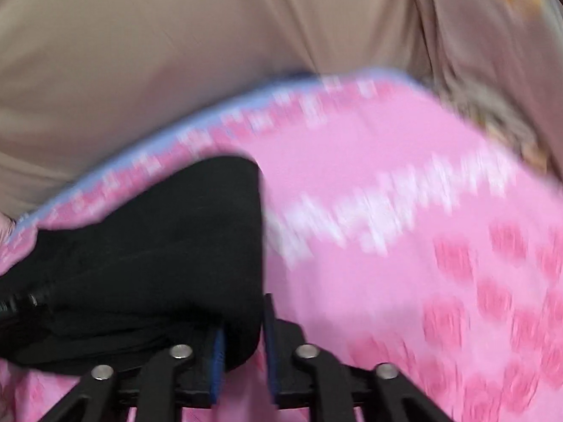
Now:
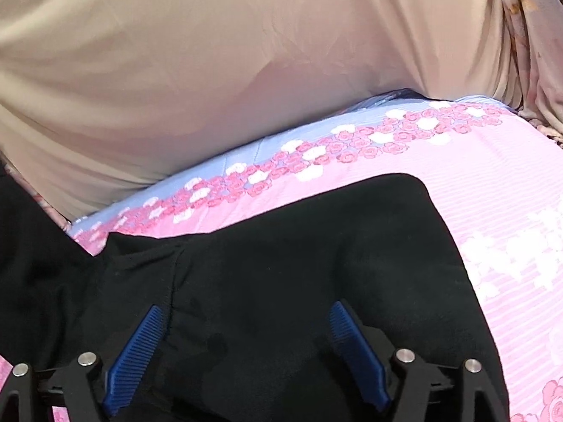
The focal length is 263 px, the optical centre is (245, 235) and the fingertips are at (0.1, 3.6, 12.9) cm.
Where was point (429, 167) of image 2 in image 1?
[298, 146]
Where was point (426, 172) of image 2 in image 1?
[293, 152]
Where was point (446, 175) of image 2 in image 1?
[311, 153]
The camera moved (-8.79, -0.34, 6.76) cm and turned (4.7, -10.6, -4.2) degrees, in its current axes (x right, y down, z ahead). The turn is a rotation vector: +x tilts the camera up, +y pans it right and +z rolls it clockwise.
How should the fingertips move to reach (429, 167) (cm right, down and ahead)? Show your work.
Same point in image 1: (298, 146)
Lens distortion: too large to triangulate
Estimated depth ≈ 23.5 cm
Right of the camera ≈ 20.8 cm
Down from the camera ≈ -7.7 cm
From the fingertips = (right, down, depth) − fingertips = (20.8, -7.7, 23.5) − (0.1, 3.6, 12.9) = (20.7, -11.3, 10.6) cm
Is that point where the fingertips would close? no
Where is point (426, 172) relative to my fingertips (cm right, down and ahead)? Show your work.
Same point in image 1: (293, 152)
Lens distortion: too large to triangulate
Estimated depth ≈ 23.1 cm
Right of the camera ≈ 19.8 cm
Down from the camera ≈ -6.9 cm
From the fingertips = (right, down, depth) − fingertips = (19.8, -6.9, 23.1) − (0.1, 3.6, 12.9) = (19.7, -10.5, 10.2) cm
Is that point where the fingertips would close? no
